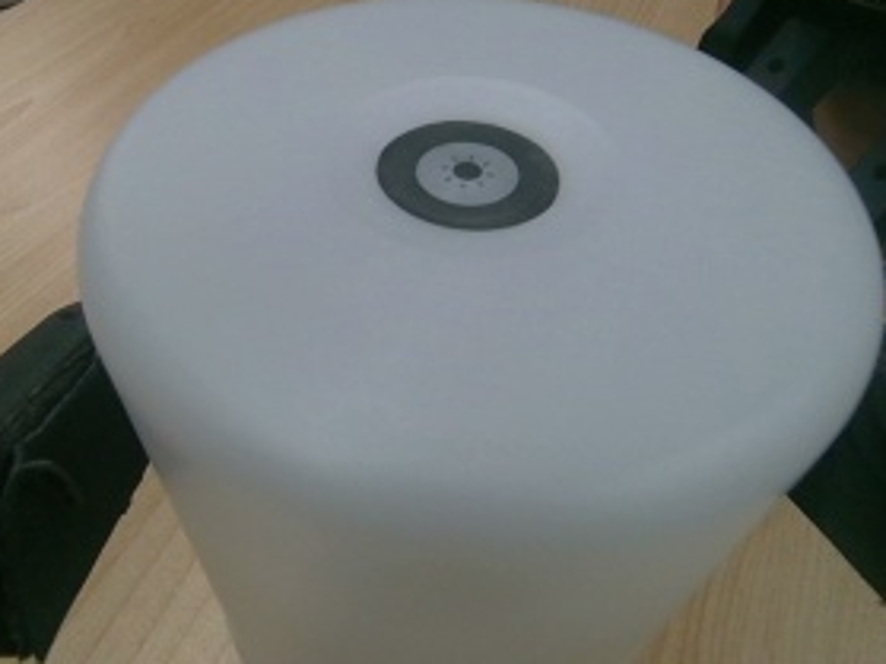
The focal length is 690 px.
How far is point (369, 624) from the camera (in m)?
0.057
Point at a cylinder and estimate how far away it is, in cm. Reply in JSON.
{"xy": [477, 332], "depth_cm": 5.1}
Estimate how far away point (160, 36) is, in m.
0.337
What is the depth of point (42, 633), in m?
0.070
